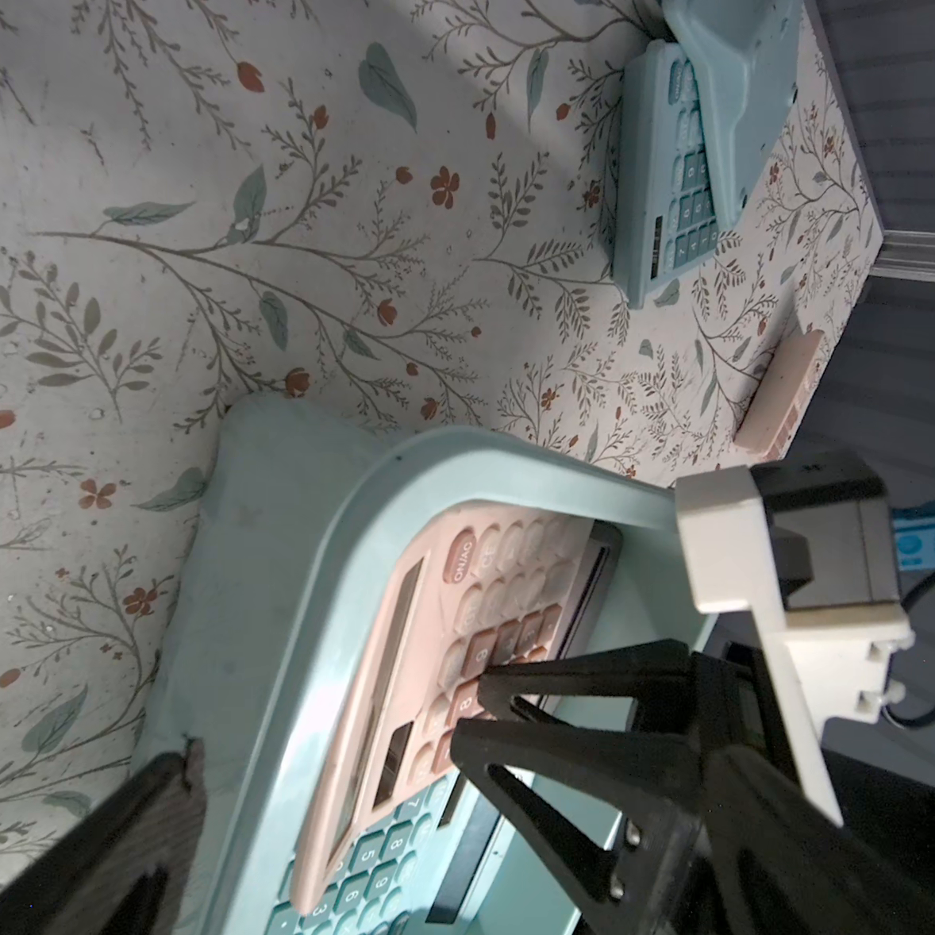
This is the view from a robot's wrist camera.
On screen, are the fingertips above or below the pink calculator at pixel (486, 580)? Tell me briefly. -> In the picture, the fingertips are below the pink calculator at pixel (486, 580).
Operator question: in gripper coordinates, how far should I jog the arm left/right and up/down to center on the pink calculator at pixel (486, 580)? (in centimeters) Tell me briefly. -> You'd move 1.5 centimetres to the right and 3.0 centimetres down.
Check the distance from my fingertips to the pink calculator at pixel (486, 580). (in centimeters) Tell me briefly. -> Something like 9.9 centimetres.
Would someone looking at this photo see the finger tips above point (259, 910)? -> Yes.
